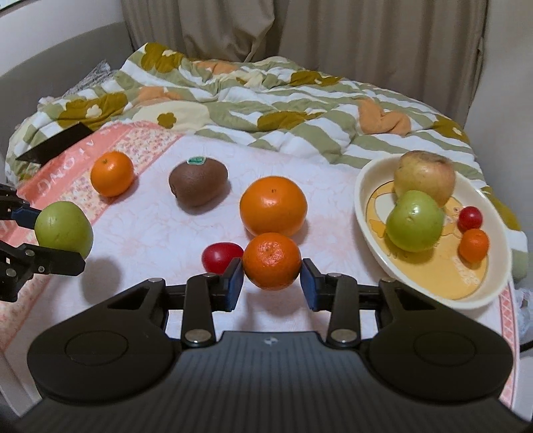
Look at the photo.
For a 30 mm opening, is the kiwi at 199,179 narrow enough? (Y/N)
Answer:
N.
How far do you reckon the mandarin at 270,257 is from the red tomato at 217,256? I need it in millimetres. Reply in plain English.
Answer:
The estimated distance from the red tomato at 217,256 to the mandarin at 270,257 is 73 mm.
Along the viewing direction, how far away is the mandarin at 270,257? I need it in millimetres. Reply in plain English.
Answer:
The range from the camera to the mandarin at 270,257 is 129 mm.
Give me the range from the camera to the kiwi at 199,179. I need it in millimetres. Reply in plain English.
Answer:
Looking through the camera, the kiwi at 199,179 is about 235 mm away.
Hey, how wide's the mandarin at 270,257? I need it in millimetres. Reply in plain English.
Answer:
A grasp on the mandarin at 270,257 requires a jaw opening of about 33 mm.
Compute the depth of the red tomato at 217,256 in camera coordinates. I need it in millimetres. Reply in plain English.
Answer:
The camera sees the red tomato at 217,256 at a depth of 188 mm.
